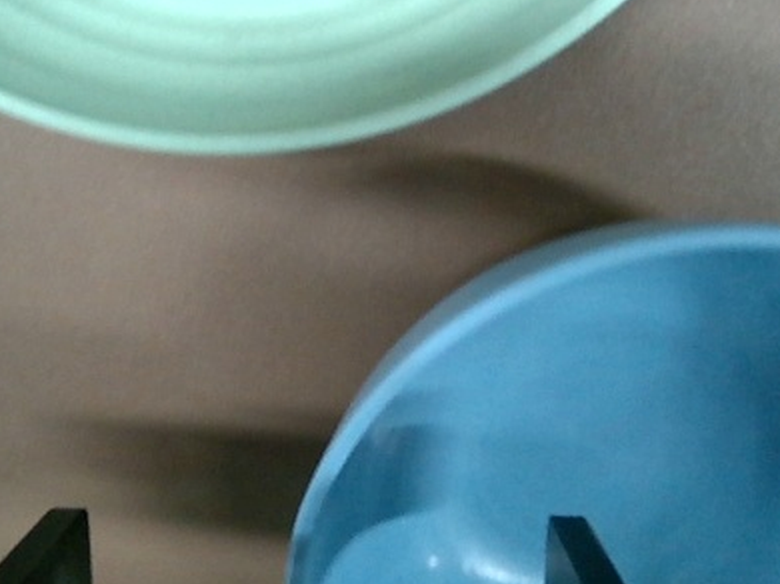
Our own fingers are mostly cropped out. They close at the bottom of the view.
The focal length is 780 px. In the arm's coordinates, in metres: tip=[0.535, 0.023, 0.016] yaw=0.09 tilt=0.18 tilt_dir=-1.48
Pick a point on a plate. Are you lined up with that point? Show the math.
Plate: at (275, 45)
Going straight down, the gripper lands at: (319, 557)
Error right in the picture ≈ -0.006 m
Error up in the picture ≈ 0.105 m
Picture right, in the arm's axes = (cos(yaw), sin(yaw)) = (cos(0.09), sin(0.09)) = (0.996, 0.090)
Picture up, in the arm's axes = (-sin(yaw), cos(yaw)) = (-0.090, 0.996)
Move = error right × picture right + error up × picture up = -0.006 × (0.996, 0.090) + 0.105 × (-0.090, 0.996) = (-0.015, 0.104) m
Goal = tip + move = (0.535, 0.023) + (-0.015, 0.104) = (0.520, 0.127) m
Length of the move = √((-0.015)² + 0.104²) = 0.105 m
Lined up (within 0.02 m)? 0.105 ≥ 0.02, so no
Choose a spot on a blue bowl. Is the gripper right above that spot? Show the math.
Blue bowl: at (765, 405)
Going straight down, the gripper lands at: (319, 557)
Error right in the picture ≈ 0.099 m
Error up in the picture ≈ 0.026 m
Picture right, in the arm's axes = (cos(yaw), sin(yaw)) = (cos(0.09), sin(0.09)) = (0.996, 0.090)
Picture up, in the arm's axes = (-sin(yaw), cos(yaw)) = (-0.090, 0.996)
Move = error right × picture right + error up × picture up = 0.099 × (0.996, 0.090) + 0.026 × (-0.090, 0.996) = (0.096, 0.035) m
Goal = tip + move = (0.535, 0.023) + (0.096, 0.035) = (0.631, 0.058) m
Length of the move = √(0.096² + 0.035²) = 0.102 m
Lined up (within 0.02 m)? 0.102 ≥ 0.02, so no
